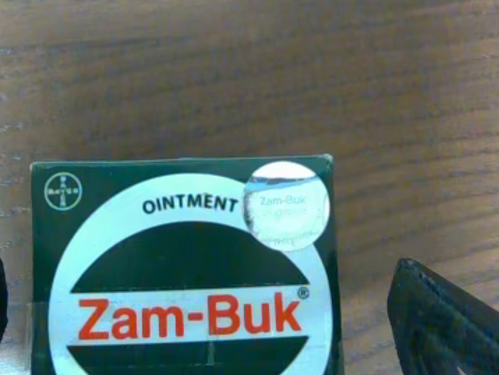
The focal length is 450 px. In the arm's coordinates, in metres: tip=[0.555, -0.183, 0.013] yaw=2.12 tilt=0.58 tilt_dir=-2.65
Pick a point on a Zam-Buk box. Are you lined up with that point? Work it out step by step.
Zam-Buk box: pixel (187, 299)
Going straight down, the gripper lands at: (195, 295)
Offset right in the picture ≈ -0.002 m
Offset up in the picture ≈ 0.001 m
Picture right, in the arm's axes = (cos(yaw), sin(yaw)) = (cos(2.12), sin(2.12)) = (-0.522, 0.853)
Picture up, in the arm's axes = (-sin(yaw), cos(yaw)) = (-0.853, -0.522)
Move = offset right · picture right + offset up · picture up = -0.002 · (-0.522, 0.853) + 0.001 · (-0.853, -0.522) = (0.000, -0.002) m
Target = tip + move = (0.555, -0.183) + (0.000, -0.002) = (0.555, -0.185) m
Distance to move = √(0.000² + (-0.002)²) = 0.002 m
Lined up (within 0.02 m)? 0.002 < 0.02, so yes
